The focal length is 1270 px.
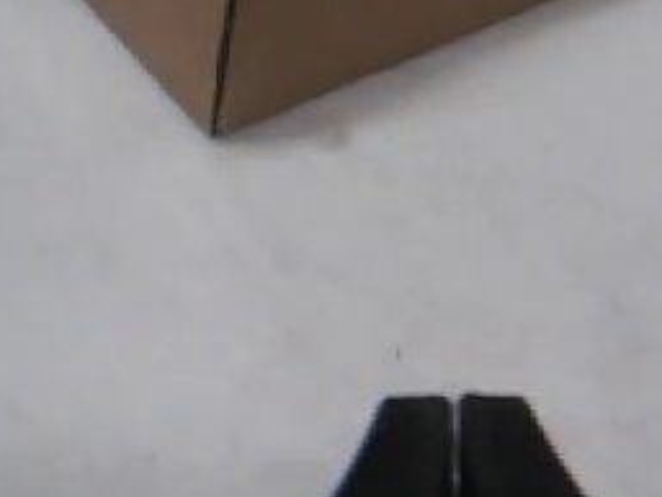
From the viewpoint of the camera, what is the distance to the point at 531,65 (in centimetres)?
29.7

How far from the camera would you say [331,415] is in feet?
0.74

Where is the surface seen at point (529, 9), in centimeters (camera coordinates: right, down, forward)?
(4.9, -5.9, 31.0)

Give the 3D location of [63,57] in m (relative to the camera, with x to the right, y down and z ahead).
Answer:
(-0.056, -0.040, 0.271)

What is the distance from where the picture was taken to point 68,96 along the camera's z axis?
264mm

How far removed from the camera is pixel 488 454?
0.336ft

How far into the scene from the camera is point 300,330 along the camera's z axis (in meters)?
0.24

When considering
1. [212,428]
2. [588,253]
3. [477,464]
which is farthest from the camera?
[588,253]

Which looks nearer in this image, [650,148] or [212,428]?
[212,428]

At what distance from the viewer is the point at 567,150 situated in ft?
0.92

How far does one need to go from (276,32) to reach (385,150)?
0.122ft

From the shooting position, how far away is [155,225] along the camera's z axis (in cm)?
24.6

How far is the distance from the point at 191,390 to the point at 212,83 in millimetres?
63

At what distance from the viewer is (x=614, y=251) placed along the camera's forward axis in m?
0.26

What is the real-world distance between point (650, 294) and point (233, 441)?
9.2 cm

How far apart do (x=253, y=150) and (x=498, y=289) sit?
0.191 feet

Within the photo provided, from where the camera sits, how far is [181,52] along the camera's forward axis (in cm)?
25.6

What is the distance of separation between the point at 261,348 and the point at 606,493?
2.60 inches

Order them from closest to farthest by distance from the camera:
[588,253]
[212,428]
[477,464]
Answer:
[477,464] → [212,428] → [588,253]

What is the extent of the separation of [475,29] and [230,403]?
12.1cm

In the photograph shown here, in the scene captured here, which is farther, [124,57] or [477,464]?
[124,57]

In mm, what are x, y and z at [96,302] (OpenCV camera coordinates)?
(-41, 9, 232)
